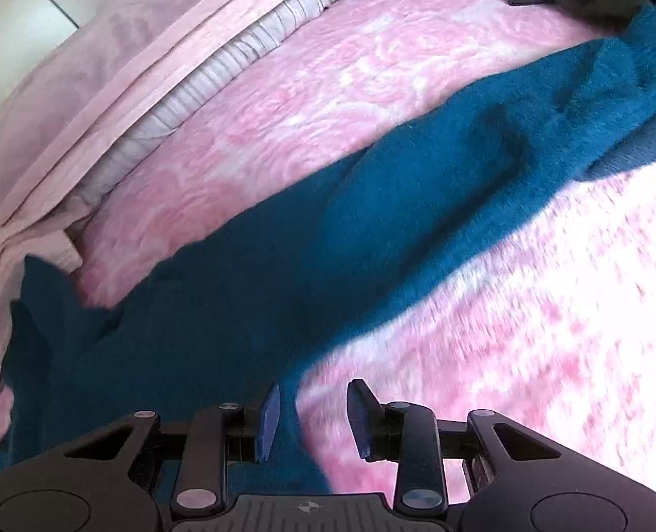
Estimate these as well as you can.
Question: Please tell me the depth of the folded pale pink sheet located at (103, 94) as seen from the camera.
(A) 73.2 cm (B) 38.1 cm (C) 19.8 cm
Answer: (B) 38.1 cm

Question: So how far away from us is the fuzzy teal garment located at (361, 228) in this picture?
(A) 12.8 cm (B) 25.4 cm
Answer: (B) 25.4 cm

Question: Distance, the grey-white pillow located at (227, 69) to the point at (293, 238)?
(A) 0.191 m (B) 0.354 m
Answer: (B) 0.354 m

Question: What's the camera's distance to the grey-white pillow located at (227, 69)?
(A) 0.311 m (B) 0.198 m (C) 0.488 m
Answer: (C) 0.488 m

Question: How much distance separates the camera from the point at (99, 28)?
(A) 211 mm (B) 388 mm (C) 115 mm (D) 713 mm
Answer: (B) 388 mm

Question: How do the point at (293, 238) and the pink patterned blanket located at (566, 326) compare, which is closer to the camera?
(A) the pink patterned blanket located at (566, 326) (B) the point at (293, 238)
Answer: (A) the pink patterned blanket located at (566, 326)

